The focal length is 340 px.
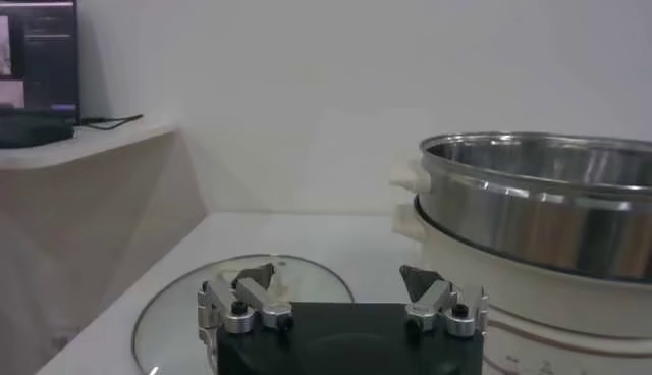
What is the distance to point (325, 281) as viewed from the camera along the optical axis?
1.744 feet

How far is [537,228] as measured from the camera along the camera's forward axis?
0.907 feet

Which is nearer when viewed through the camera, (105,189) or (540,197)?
(540,197)

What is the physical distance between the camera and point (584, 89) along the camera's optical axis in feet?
2.09

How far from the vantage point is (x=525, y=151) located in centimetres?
47.5

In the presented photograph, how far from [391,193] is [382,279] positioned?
0.26 m

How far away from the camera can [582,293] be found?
270 millimetres

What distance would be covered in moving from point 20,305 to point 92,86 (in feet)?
2.20

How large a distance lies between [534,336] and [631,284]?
0.286 ft

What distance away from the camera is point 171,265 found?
591mm

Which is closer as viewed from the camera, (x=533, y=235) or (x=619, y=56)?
(x=533, y=235)

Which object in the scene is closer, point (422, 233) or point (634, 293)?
point (634, 293)

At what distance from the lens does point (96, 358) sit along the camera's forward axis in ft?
1.35

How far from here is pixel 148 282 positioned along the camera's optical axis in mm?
552

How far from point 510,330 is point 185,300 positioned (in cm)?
43.2

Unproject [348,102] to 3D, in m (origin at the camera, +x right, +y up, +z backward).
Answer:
(0.044, 0.179, -0.696)

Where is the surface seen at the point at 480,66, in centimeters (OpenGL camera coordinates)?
(29.8, 23.8, -64.9)

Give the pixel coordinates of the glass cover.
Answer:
(171, 323)
